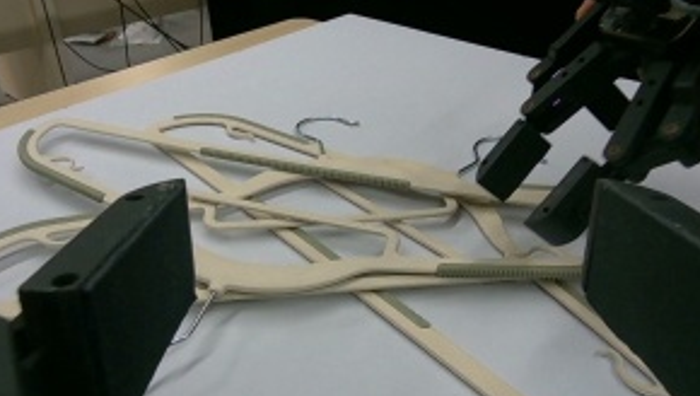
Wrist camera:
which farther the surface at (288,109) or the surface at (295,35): the surface at (295,35)
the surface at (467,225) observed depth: 32.5 cm
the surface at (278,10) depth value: 139.8 cm
